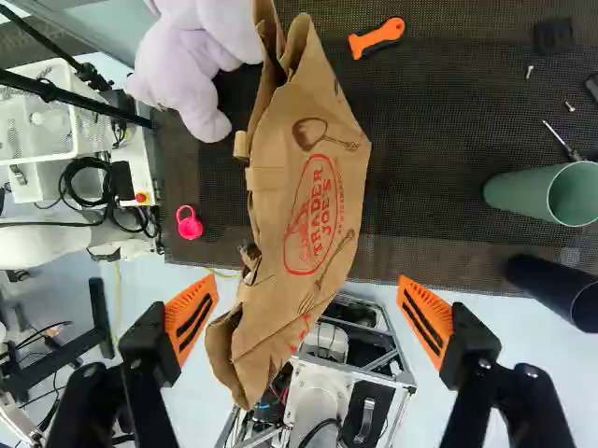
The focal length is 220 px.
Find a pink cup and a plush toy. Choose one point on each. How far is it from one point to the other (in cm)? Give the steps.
Pink cup: at (190, 226), depth ≈ 53.7 cm
Plush toy: at (200, 37), depth ≈ 36.6 cm
Gap across the image ≈ 32.9 cm
Depth gap = 53.7 - 36.6 = 17.1 cm
Straight-line distance = √(gap across the image² + depth gap²) = √(32.9² + 17.1²) = 37.1 cm
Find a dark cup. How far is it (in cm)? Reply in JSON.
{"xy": [545, 284], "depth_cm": 37.7}
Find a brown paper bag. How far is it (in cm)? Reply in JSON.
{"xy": [304, 144], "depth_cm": 26.2}
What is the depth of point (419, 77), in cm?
43.7
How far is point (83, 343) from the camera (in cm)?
134.4
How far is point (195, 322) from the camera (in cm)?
14.2
